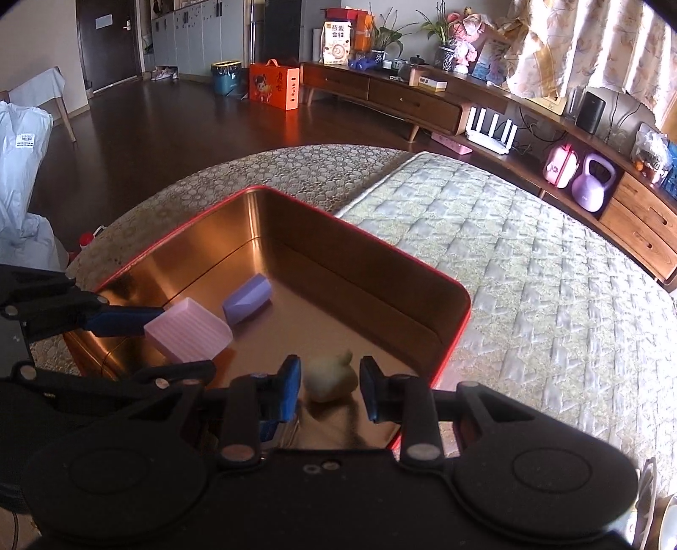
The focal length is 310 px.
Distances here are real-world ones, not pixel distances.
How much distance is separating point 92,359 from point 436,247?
30.1cm

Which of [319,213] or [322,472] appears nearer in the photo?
[322,472]

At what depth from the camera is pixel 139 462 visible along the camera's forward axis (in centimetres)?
4.6

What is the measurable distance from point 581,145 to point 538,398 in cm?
150.5

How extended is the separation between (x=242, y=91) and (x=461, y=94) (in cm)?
169.6

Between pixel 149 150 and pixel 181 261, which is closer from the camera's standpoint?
pixel 181 261

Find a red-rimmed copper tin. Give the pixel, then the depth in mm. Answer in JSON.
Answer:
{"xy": [459, 296], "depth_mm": 174}

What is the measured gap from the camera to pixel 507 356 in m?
0.22

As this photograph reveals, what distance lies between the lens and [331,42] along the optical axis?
1564 mm

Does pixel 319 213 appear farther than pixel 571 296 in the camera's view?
No

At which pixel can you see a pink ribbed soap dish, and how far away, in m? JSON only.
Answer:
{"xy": [188, 334], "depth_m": 0.174}

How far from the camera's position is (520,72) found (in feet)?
3.55

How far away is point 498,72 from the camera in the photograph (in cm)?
120.8

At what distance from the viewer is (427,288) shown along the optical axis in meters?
0.19

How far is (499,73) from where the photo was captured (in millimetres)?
1203

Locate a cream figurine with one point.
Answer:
[330,379]

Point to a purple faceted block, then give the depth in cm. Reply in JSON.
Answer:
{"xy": [246, 298], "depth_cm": 20.4}

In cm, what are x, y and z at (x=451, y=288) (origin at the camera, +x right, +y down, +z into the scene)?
(7.0, 0.0, 17.8)

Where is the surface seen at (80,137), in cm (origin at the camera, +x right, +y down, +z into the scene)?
(-225.6, -136.0, 190.0)

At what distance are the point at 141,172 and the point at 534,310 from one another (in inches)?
69.81

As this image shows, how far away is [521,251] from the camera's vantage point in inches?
12.00
